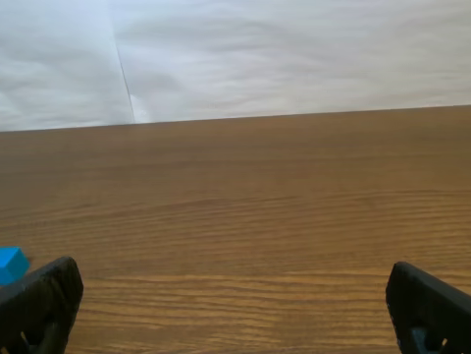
Straight-line range from the fingertips to the blue cube located at [4, 265]: 311 mm.
